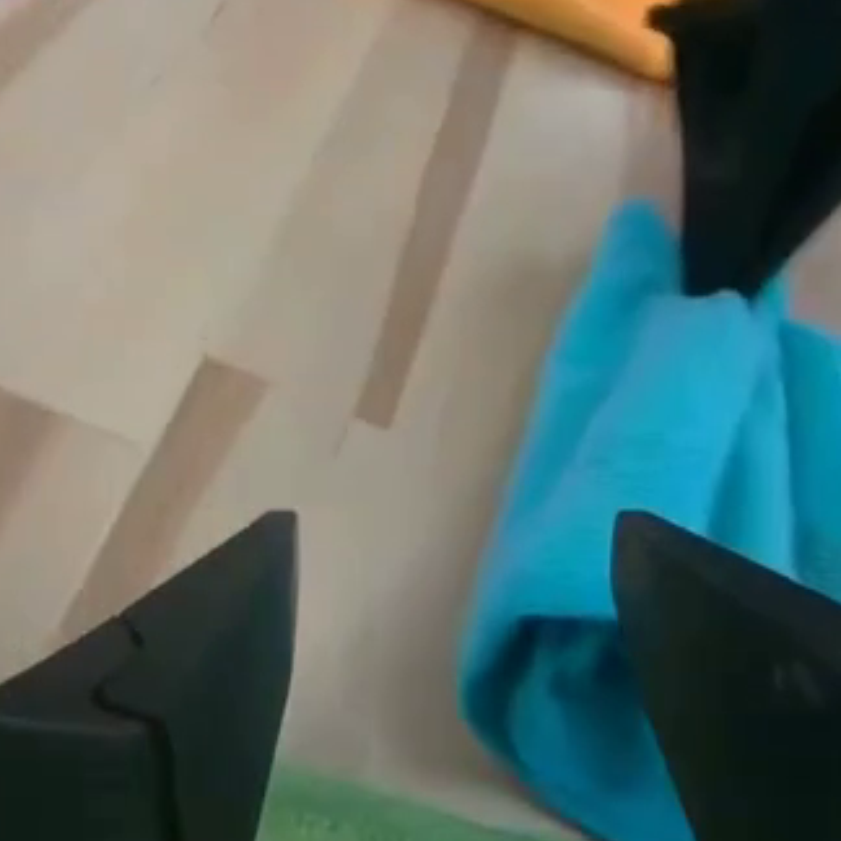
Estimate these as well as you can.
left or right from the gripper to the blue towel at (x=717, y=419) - right
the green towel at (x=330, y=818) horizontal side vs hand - left
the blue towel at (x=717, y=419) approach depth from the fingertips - 7.1 cm
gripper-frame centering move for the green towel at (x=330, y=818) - left: 1.8 cm / down: 6.0 cm
